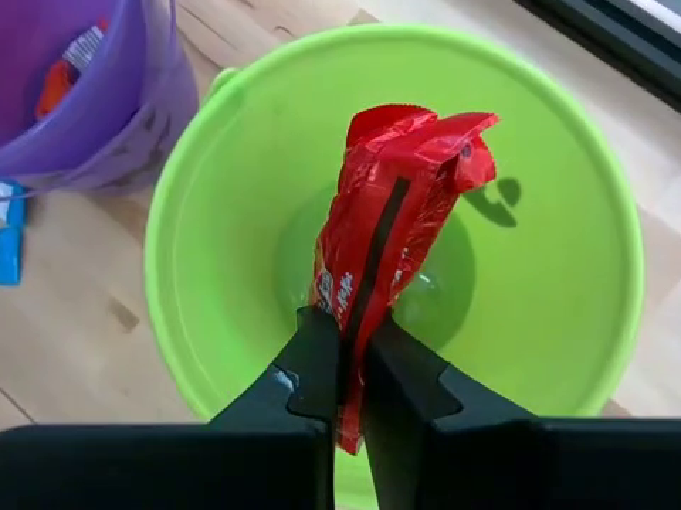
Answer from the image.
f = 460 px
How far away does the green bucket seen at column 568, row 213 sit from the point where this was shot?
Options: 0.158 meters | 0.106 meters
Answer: 0.158 meters
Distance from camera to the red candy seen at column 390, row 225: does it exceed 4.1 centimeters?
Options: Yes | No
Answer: Yes
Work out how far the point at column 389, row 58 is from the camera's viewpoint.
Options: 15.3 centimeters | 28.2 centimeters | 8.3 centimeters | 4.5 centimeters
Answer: 15.3 centimeters
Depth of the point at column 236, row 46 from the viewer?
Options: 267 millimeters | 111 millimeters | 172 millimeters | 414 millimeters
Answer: 267 millimeters
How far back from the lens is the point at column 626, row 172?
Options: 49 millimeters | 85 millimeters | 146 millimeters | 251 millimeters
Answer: 251 millimeters
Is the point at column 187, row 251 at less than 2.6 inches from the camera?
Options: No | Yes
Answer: No
